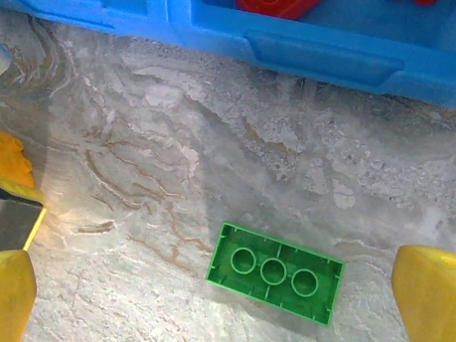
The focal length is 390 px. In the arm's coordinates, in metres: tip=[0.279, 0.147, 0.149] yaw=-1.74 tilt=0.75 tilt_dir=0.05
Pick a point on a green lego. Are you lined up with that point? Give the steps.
Green lego: at (275, 272)
Going straight down, the gripper lands at: (259, 249)
Gap right in the picture ~ 0.008 m
Gap up in the picture ~ -0.012 m
Picture right, in the arm's axes = (cos(yaw), sin(yaw)) = (cos(-1.74), sin(-1.74)) = (-0.168, -0.986)
Picture up, in the arm's axes = (-sin(yaw), cos(yaw)) = (0.986, -0.168)
Move = gap right * picture right + gap up * picture up = 0.008 * (-0.168, -0.986) + (-0.012) * (0.986, -0.168) = (-0.013, -0.006) m
New position = tip + move = (0.279, 0.147) + (-0.013, -0.006) = (0.266, 0.141) m
Distance to move = sqrt((-0.013)**2 + (-0.006)**2) = 0.014 m
Lined up (within 0.02 m)? 0.014 < 0.02, so yes
